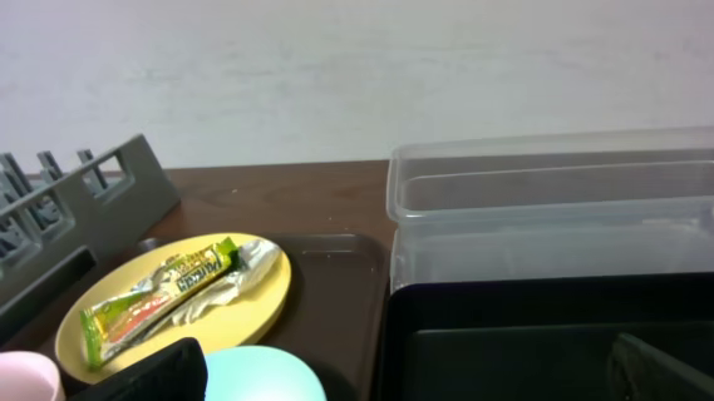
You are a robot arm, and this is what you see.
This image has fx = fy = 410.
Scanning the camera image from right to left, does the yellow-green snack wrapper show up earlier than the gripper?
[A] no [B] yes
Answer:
A
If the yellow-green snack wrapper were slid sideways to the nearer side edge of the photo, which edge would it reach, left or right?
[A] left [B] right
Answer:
A
